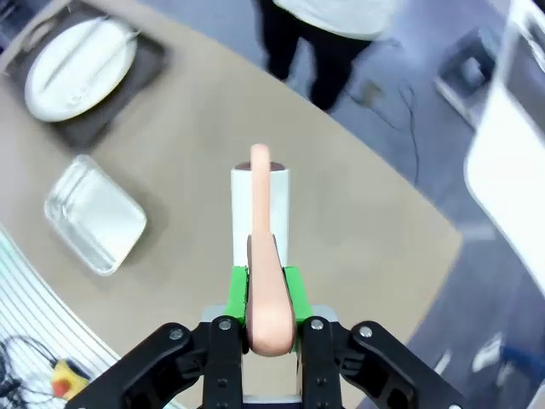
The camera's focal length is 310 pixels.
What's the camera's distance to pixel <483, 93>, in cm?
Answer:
157.9 cm.
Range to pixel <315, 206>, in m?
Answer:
0.541 m.
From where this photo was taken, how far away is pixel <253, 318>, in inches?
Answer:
4.4 in.
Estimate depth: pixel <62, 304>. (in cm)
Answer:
58.7 cm.
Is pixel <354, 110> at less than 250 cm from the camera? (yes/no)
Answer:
Yes.
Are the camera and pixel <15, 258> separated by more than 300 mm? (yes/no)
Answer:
Yes.
